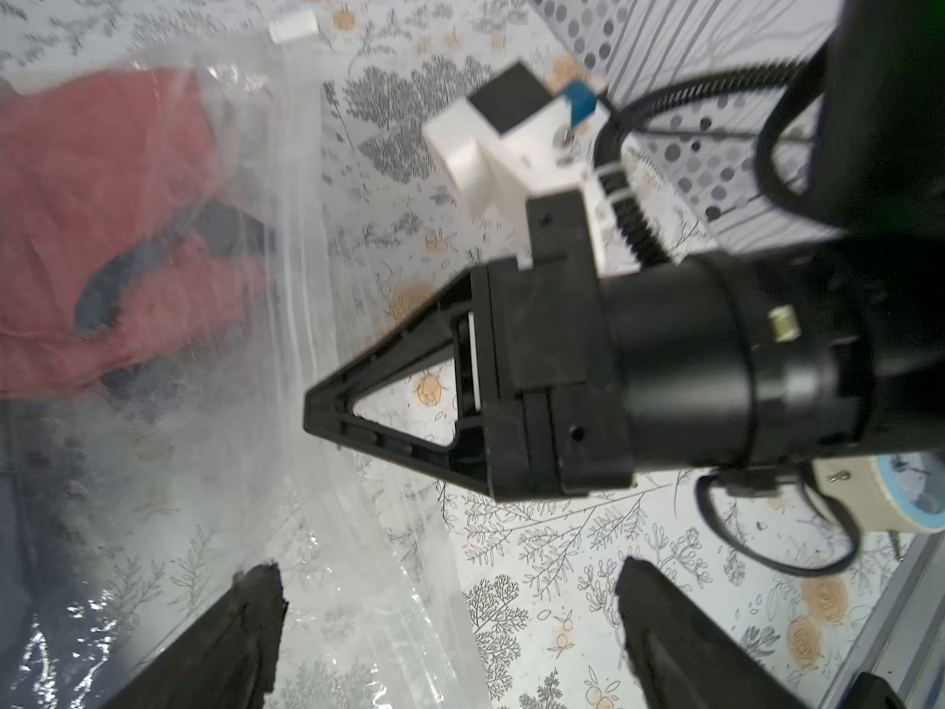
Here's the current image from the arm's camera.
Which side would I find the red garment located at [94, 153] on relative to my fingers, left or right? left
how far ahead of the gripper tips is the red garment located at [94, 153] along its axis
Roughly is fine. around 9 in
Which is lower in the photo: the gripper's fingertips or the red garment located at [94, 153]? the gripper's fingertips
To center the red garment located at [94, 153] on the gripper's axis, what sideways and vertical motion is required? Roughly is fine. left by 9 in and up by 3 in
